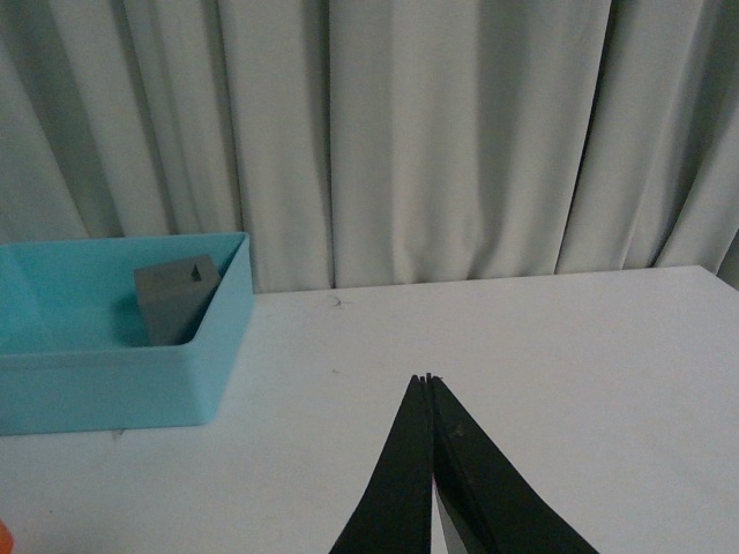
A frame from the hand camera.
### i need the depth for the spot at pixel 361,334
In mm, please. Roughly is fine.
567

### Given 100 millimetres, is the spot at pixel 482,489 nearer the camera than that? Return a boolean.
true

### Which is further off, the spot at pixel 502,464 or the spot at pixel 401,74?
spot at pixel 401,74

